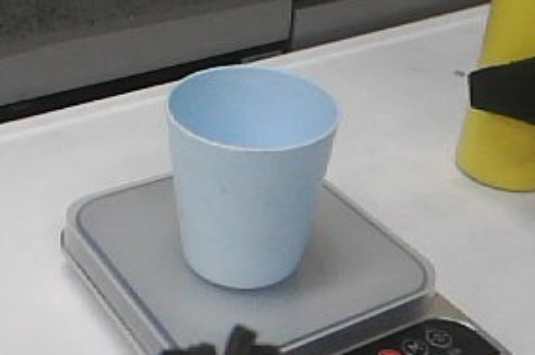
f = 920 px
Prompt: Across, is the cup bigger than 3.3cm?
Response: Yes

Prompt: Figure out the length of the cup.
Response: 10.3cm

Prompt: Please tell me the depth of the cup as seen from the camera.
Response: 44.4cm

